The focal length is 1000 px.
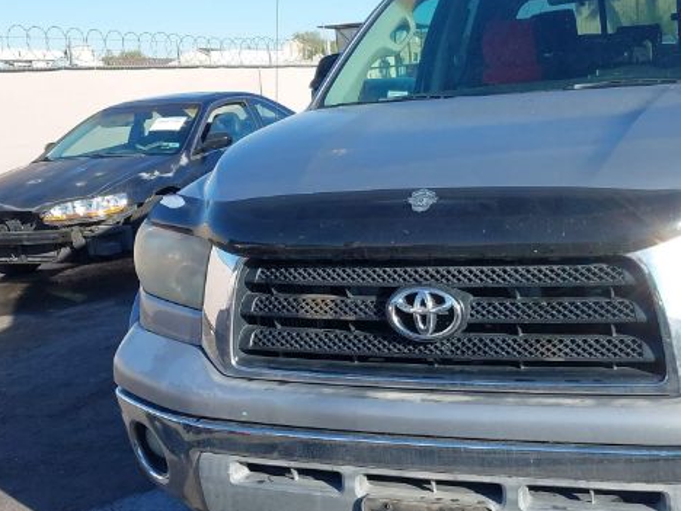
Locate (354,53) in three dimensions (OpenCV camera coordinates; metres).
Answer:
(0.06, -0.86, 4.37)

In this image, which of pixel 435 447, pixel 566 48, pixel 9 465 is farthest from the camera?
pixel 9 465

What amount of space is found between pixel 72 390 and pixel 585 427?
427 cm

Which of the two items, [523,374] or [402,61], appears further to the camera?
[402,61]

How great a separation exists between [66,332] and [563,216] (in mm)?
5754

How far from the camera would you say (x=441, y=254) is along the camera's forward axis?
2389 mm

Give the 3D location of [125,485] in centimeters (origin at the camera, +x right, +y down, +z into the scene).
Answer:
(-92, 99, 438)

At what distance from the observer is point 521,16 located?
157 inches

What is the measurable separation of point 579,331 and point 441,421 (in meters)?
0.39

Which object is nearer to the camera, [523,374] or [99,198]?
[523,374]

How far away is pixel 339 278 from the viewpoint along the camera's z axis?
8.37 ft

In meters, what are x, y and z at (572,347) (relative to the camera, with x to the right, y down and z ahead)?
(0.55, 0.22, 2.33)

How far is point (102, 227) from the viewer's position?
875cm

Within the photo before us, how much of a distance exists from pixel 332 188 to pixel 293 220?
0.48 feet

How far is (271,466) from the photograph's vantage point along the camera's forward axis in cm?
262

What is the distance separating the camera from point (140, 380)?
2869mm

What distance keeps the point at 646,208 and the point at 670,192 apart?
73 millimetres

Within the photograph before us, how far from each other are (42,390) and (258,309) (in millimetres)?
3641

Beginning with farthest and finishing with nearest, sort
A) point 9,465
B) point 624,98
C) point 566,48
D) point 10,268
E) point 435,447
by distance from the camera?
point 10,268, point 9,465, point 566,48, point 624,98, point 435,447

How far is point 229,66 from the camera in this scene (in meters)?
18.9

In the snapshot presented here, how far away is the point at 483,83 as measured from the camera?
377 cm

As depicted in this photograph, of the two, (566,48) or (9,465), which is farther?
(9,465)

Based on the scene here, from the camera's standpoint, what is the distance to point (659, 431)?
2.14m
